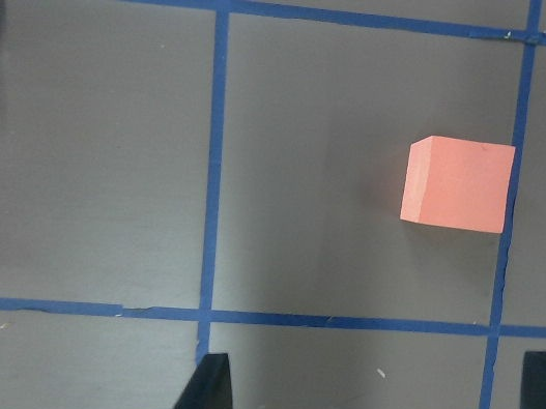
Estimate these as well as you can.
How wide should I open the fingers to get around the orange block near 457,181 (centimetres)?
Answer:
Roughly 7.6 cm
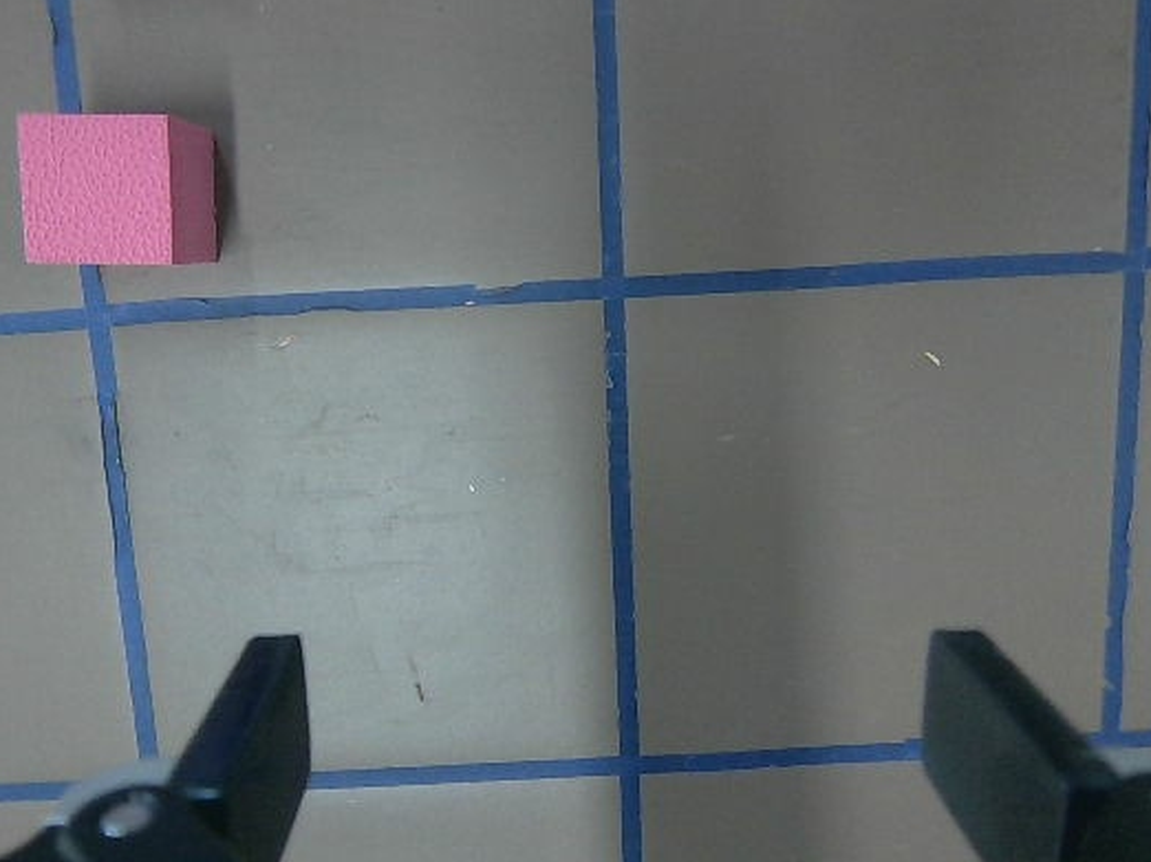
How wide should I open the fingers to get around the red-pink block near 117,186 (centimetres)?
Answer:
Roughly 7.6 cm
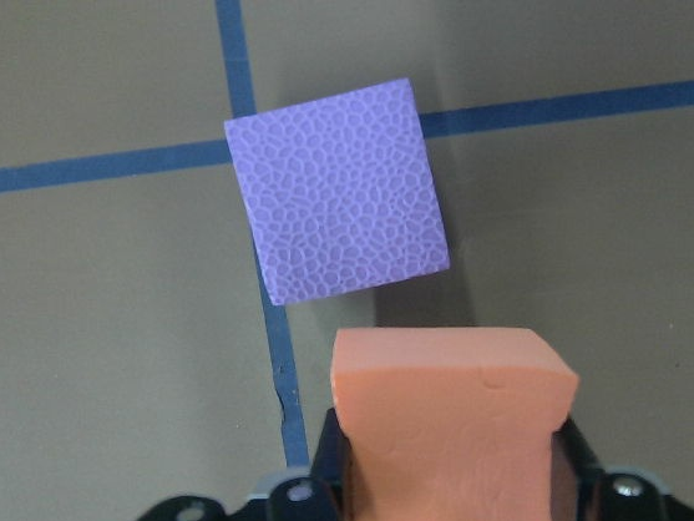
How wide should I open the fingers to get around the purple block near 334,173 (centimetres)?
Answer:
Roughly 5.8 cm
